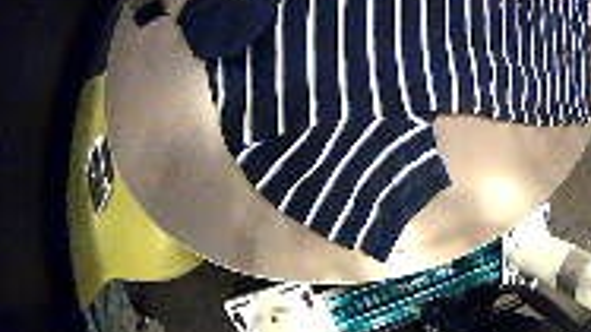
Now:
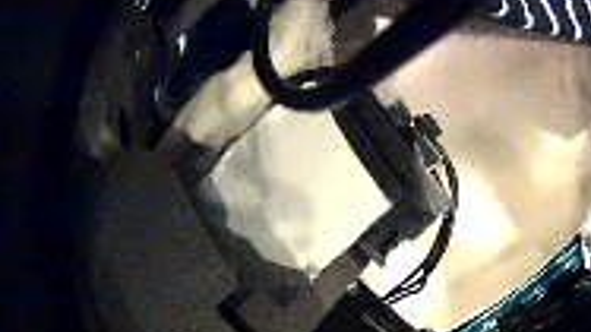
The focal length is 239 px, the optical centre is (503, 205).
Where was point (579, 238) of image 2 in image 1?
[500, 251]
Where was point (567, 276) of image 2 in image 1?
[487, 288]
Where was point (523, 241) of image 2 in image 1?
[461, 224]
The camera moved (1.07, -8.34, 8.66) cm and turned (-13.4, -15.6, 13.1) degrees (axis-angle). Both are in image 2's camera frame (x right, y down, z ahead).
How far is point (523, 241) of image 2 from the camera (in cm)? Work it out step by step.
In image 1: (461, 224)
Lens distortion: small
Without the rotation = (461, 224) rotated by (13.4, 15.6, -13.1) degrees = (525, 170)
Shift in y = 170 - 241 = -71 px
Pixels from centre = 170 - 205 = -35 px
Depth = (focal length * move down - pixels from centre * move ahead) / shift = (239 * (-8.34) - (-35) * 8.66) / (-71) = (-1993.26 - (-303.1)) / (-71) = -1690.16 / (-71) = 23.8 cm
